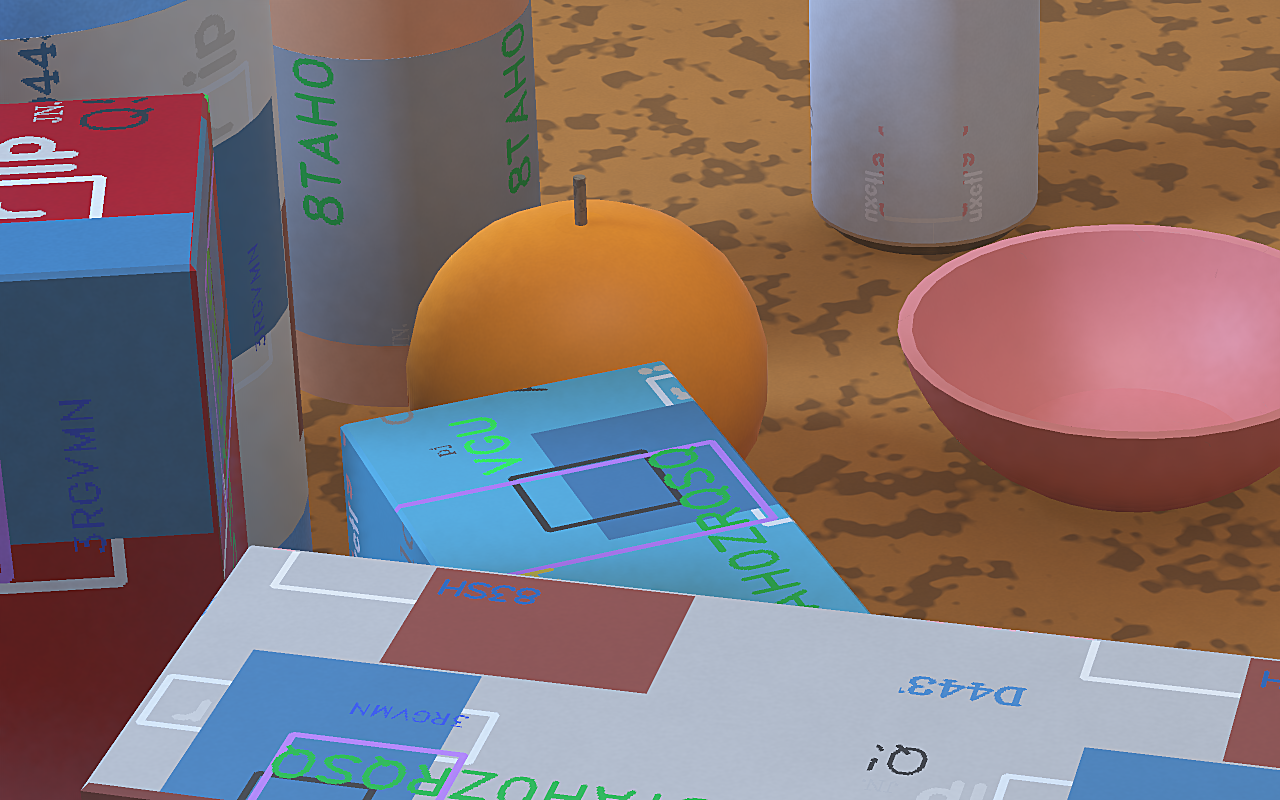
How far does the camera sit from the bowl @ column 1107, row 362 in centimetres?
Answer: Around 92.0cm.
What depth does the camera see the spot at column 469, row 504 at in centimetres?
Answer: Around 73.4cm.
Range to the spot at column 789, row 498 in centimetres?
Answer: Around 88.8cm.
